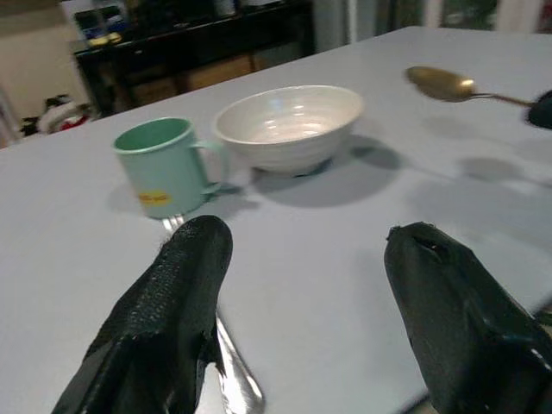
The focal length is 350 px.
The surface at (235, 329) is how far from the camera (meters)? 0.234 m.
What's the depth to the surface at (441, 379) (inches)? 2.8 in.
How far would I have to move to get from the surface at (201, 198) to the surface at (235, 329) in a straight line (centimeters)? 15.6 cm.
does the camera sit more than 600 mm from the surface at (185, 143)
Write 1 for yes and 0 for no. 0
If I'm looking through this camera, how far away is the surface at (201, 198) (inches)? 13.8 in.
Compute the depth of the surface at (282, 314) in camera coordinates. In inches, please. 9.4 in.
